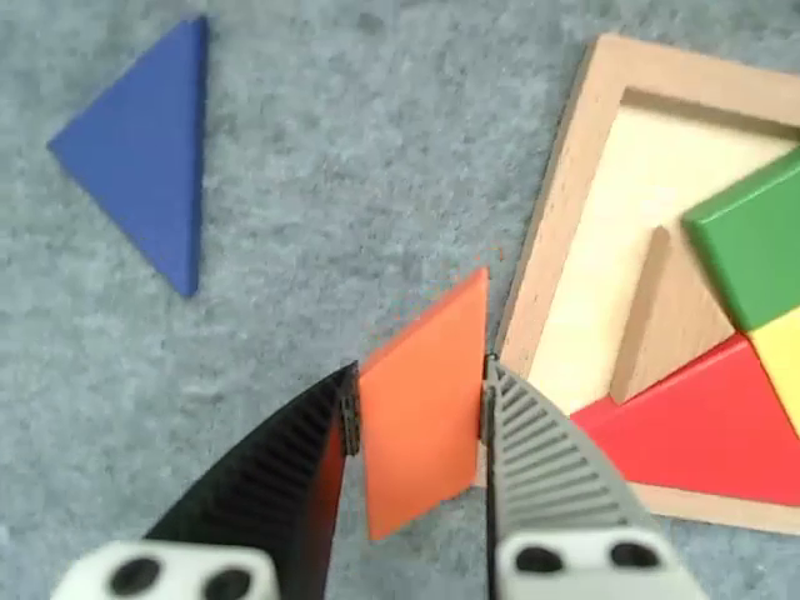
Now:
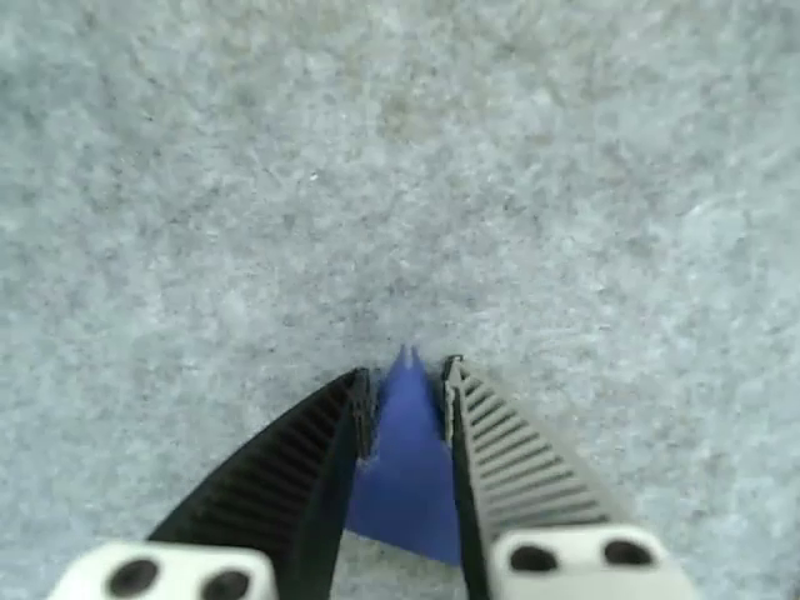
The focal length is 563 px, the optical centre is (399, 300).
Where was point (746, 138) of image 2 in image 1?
out of view
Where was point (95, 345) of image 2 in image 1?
out of view
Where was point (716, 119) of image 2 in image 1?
out of view
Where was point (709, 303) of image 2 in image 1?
[391, 74]
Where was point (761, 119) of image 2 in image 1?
out of view
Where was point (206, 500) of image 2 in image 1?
on the gripper
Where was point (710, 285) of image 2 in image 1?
[392, 57]
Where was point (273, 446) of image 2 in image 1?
on the gripper
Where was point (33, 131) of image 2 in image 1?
out of view
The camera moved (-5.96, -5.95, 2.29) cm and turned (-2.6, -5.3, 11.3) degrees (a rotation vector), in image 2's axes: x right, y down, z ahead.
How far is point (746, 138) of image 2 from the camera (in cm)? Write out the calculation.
Same point in image 1: out of view, so can't triangulate
Estimated depth: about 9.5 cm
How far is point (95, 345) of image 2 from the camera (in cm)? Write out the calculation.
Same point in image 1: out of view, so can't triangulate
Estimated depth: about 11.4 cm
